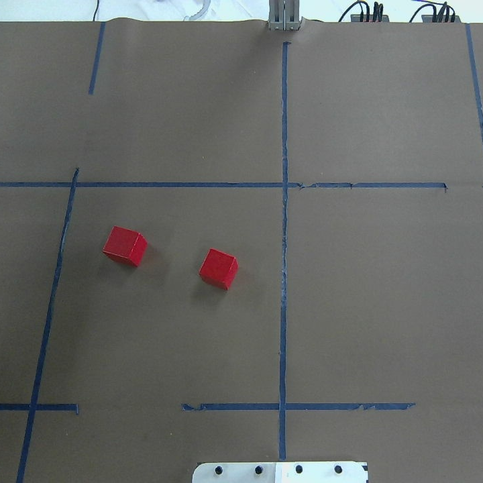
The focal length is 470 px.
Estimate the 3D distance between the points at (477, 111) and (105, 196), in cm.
76.0
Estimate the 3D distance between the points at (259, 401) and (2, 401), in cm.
41.3
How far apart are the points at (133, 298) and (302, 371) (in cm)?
31.9
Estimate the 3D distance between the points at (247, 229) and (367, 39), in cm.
51.3
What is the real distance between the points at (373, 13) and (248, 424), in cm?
94.6
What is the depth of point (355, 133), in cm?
93.9
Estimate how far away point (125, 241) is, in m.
0.799
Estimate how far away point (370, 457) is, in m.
0.731
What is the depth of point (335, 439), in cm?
73.8
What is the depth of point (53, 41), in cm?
102.1
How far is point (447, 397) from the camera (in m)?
0.763
